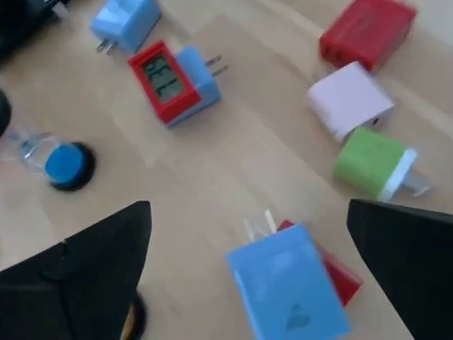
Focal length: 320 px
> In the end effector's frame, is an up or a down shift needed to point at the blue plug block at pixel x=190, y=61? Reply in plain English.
In the gripper's own frame, the vertical direction toward the blue plug block at pixel x=190, y=61 is up.
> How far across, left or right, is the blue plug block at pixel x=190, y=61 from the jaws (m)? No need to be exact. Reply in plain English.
Laterally, the blue plug block at pixel x=190, y=61 lies away from the gripper tips by 0.04 meters left.
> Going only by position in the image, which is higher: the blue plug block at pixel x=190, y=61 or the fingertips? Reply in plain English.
The blue plug block at pixel x=190, y=61 is higher in the image.
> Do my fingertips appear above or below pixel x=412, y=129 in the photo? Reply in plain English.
The fingertips appear below pixel x=412, y=129 in the photo.
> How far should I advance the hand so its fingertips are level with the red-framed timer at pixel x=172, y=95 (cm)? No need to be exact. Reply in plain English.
Only counting the approach direction, the red-framed timer at pixel x=172, y=95 is forward of the fingertip plane by 14 centimeters.
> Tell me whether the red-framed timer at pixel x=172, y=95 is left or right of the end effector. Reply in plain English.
To center on the red-framed timer at pixel x=172, y=95, the arm must translate left.
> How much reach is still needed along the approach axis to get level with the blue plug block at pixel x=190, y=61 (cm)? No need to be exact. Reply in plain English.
For the fingertips to be even with the blue plug block at pixel x=190, y=61, the arm must advance 17 centimeters.
